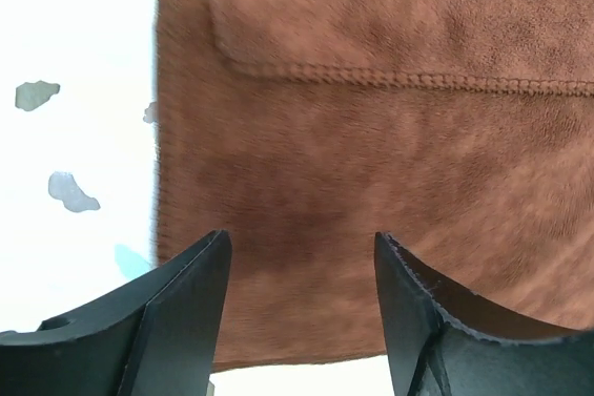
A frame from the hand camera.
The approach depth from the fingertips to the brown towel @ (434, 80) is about 49 mm.
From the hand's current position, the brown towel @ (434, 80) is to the right.
